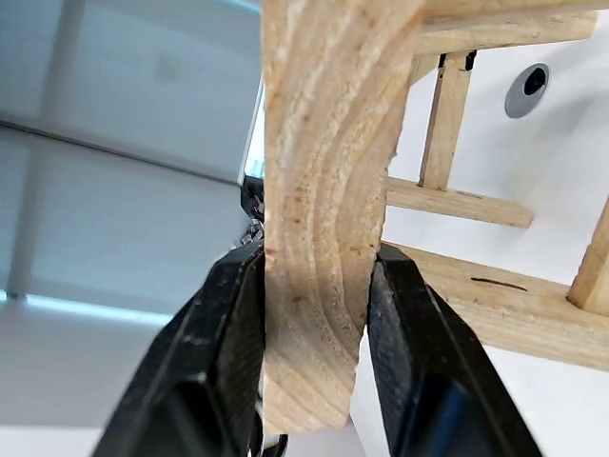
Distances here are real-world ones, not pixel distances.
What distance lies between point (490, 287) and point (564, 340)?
0.102ft

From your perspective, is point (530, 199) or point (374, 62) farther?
point (530, 199)

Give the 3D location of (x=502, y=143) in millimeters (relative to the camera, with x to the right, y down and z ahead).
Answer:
(231, -114, 347)

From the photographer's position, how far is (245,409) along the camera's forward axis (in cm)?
6.5

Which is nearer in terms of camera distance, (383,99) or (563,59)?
(383,99)

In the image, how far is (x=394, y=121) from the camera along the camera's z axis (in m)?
0.070

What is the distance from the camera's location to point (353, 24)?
6.3cm

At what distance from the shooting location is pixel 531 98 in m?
0.321

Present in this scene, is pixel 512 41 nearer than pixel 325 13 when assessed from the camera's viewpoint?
No

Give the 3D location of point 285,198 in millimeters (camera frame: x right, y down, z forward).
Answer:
(-6, -10, 73)

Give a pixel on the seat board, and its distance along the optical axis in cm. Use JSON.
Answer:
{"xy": [320, 142], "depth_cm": 7.0}

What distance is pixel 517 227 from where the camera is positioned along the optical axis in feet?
0.961

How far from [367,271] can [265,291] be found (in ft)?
0.095

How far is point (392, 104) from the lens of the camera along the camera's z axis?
69 millimetres

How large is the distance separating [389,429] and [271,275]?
45 mm

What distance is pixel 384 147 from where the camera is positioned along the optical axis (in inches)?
2.82

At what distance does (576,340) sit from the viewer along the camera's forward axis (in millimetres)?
111
